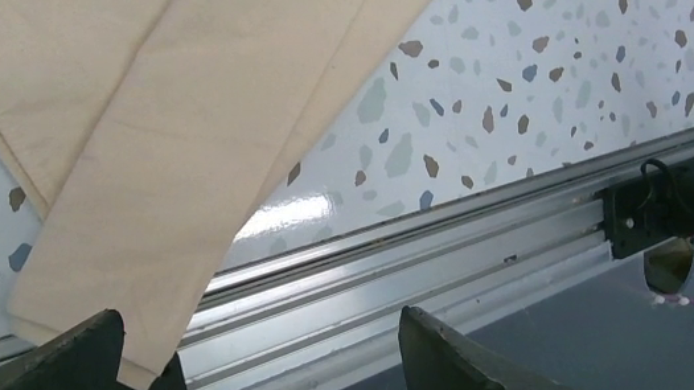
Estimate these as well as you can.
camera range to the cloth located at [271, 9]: 31.4 centimeters
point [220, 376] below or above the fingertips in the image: below
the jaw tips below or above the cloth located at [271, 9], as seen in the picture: below
